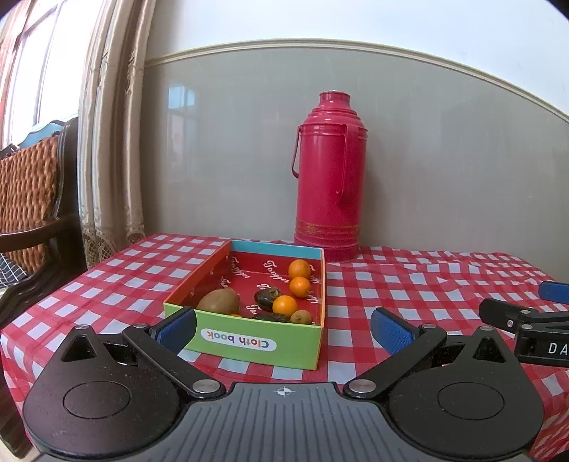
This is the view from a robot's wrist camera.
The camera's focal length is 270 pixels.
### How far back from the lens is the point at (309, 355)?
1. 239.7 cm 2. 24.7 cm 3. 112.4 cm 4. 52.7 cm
2. 24.7 cm

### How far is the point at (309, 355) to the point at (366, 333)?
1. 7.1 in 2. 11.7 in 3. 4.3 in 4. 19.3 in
3. 4.3 in

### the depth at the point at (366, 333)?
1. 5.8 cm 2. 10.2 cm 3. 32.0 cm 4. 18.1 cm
3. 32.0 cm

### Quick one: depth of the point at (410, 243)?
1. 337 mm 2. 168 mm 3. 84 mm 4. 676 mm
4. 676 mm

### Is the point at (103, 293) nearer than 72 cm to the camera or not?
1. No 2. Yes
2. Yes

